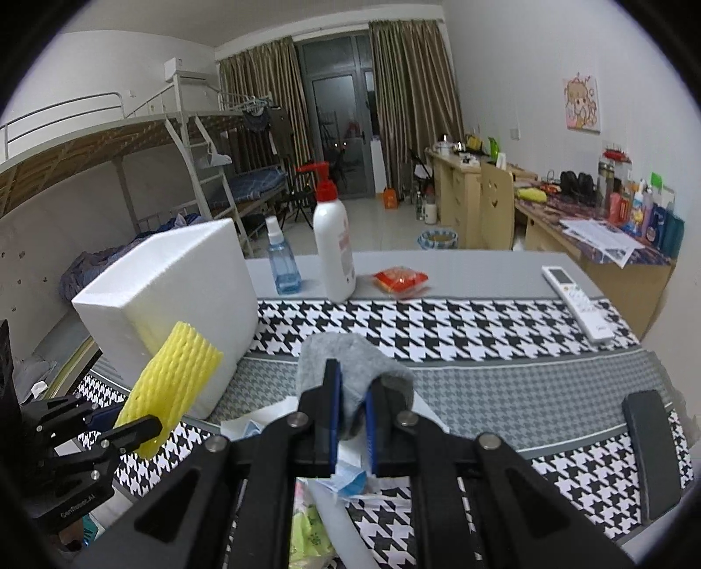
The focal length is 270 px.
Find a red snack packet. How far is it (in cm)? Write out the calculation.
Position in the image: (400, 280)
Opposite edges: (377, 286), (425, 274)
Apparent size = √((425 − 377)² + (286 − 274)²) = 49 px
Actual size ≈ 7.4 cm
Distance from the camera = focal length × actual size ÷ apparent size = 270 × 7.4 ÷ 49 = 40.8 cm
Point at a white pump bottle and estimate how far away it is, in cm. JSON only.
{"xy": [334, 250], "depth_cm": 35.3}
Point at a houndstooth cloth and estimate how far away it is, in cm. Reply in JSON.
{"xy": [460, 328], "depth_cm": 32.0}
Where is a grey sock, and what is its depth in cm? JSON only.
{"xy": [346, 364], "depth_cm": 11.5}
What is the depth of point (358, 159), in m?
3.533
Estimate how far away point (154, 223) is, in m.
2.061
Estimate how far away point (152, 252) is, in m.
0.310
